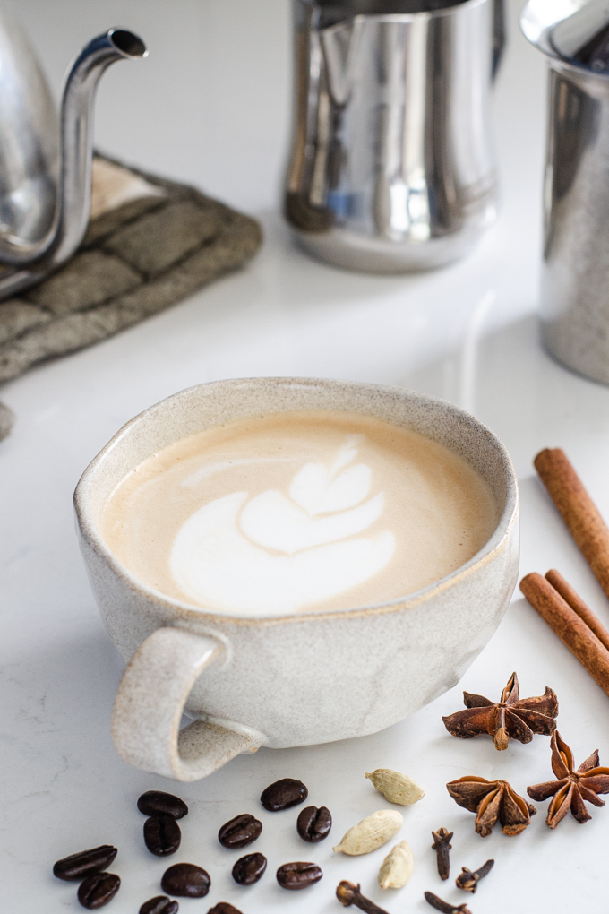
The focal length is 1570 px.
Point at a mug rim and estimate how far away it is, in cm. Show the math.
Location: (359, 610)
Edge pixels: (78, 519), (516, 501)
Size in the image = sqrt((516 - 78)^2 + (519 - 501)^2) = 438 px
Real size: about 8.9 cm
Distance = focal length * real size / size in the image = 1570 * 8.9 / 438 = 31.9 cm
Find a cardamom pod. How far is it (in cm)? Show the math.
Location: (371, 832)
Edge pixels: (337, 852), (401, 814)
Size in the image = sqrt((401 - 337)^2 + (852 - 814)^2) = 74 px
Real size: about 1.5 cm
Distance = focal length * real size / size in the image = 1570 * 1.5 / 74 = 31.8 cm
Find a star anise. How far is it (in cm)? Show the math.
Location: (505, 716)
Edge pixels: (443, 722), (557, 711)
Size in the image = sqrt((557 - 443)^2 + (722 - 711)^2) = 115 px
Real size: about 2.5 cm
Distance = focal length * real size / size in the image = 1570 * 2.5 / 115 = 34.1 cm
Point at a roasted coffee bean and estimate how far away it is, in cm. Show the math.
Location: (85, 863)
Edge pixels: (53, 874), (115, 851)
Size in the image = sqrt((115 - 53)^2 + (874 - 851)^2) = 66 px
Real size: about 1.4 cm
Distance = focal length * real size / size in the image = 1570 * 1.4 / 66 = 33.3 cm
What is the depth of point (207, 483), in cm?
36.6
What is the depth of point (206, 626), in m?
0.30
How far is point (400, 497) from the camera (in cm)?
35.8
